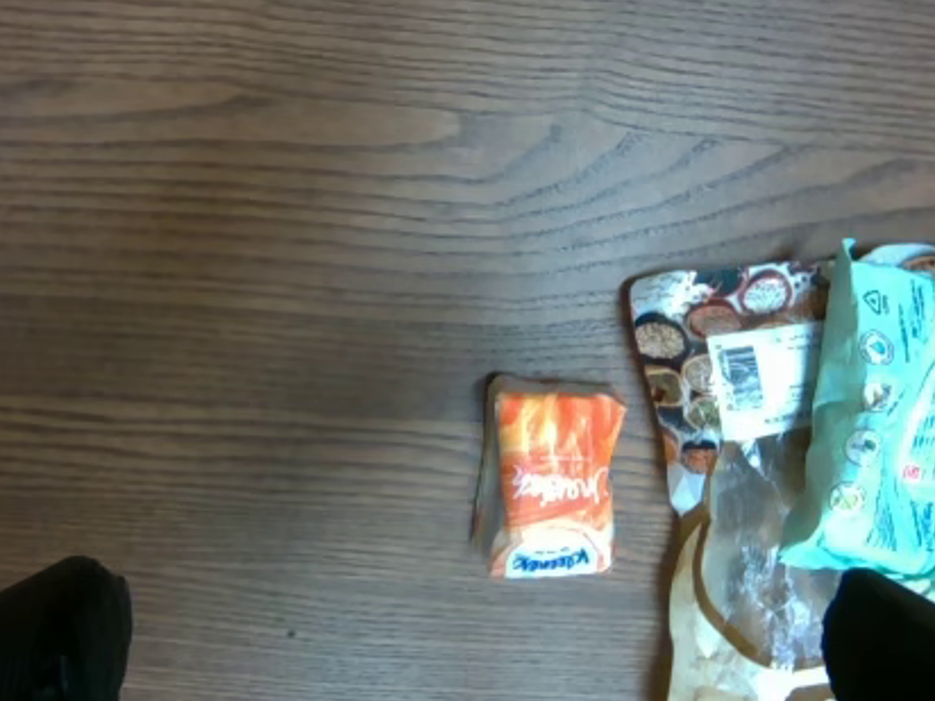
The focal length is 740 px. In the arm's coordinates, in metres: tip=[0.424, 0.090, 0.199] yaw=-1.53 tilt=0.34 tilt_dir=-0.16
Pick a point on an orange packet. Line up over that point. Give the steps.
Orange packet: at (554, 420)
Where the gripper would land: (432, 362)
Gap right in the picture ≈ 0.044 m
Gap up in the picture ≈ -0.018 m
Picture right, in the arm's axes = (cos(yaw), sin(yaw)) = (cos(-1.53), sin(-1.53)) = (0.041, -0.999)
Picture up, in the arm's axes = (-sin(yaw), cos(yaw)) = (0.999, 0.041)
Move = gap right × picture right + gap up × picture up = 0.044 × (0.041, -0.999) + (-0.018) × (0.999, 0.041) = (-0.016, -0.045) m
New position = tip + move = (0.424, 0.090) + (-0.016, -0.045) = (0.408, 0.045) m
Distance to move = √((-0.016)² + (-0.045)²) = 0.048 m
Already lined up (within 0.02 m)? 0.048 ≥ 0.02, so no
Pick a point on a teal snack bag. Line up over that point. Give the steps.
Teal snack bag: at (917, 311)
Where the gripper would land: (432, 362)
Gap right in the picture ≈ 0.173 m
Gap up in the picture ≈ 0.024 m
Picture right, in the arm's axes = (cos(yaw), sin(yaw)) = (cos(-1.53), sin(-1.53)) = (0.041, -0.999)
Picture up, in the arm's axes = (-sin(yaw), cos(yaw)) = (0.999, 0.041)
Move = gap right × picture right + gap up × picture up = 0.173 × (0.041, -0.999) + 0.024 × (0.999, 0.041) = (0.031, -0.172) m
New position = tip + move = (0.424, 0.090) + (0.031, -0.172) = (0.455, -0.082) m
Distance to move = √(0.031² + (-0.172)²) = 0.175 m
Already lined up (within 0.02 m)? 0.175 ≥ 0.02, so no
